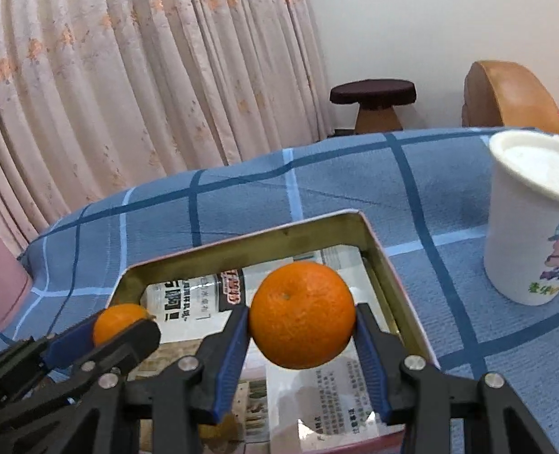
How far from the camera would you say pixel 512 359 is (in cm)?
10.6

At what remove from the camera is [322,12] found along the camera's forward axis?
1.813 meters

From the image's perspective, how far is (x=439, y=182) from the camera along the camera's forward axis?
0.213 m

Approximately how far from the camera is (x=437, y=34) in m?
1.479

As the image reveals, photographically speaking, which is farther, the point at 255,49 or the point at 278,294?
the point at 255,49

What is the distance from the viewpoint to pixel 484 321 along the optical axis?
13.6cm

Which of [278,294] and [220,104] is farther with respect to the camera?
[220,104]

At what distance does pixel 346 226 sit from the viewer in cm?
19.9

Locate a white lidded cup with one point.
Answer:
[543,225]

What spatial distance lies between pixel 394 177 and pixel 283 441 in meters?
0.217

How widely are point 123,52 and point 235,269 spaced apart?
125.8 centimetres

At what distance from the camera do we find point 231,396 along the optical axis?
7.6 cm

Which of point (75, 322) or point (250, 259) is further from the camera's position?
point (75, 322)

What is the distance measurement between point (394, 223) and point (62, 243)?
1.452ft

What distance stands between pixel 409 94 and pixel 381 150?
1724 millimetres

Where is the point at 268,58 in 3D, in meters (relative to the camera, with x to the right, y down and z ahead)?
(-0.093, -1.176, 1.678)

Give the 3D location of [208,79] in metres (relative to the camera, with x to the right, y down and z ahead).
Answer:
(-0.379, -0.766, 1.262)

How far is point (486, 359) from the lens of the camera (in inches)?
4.51
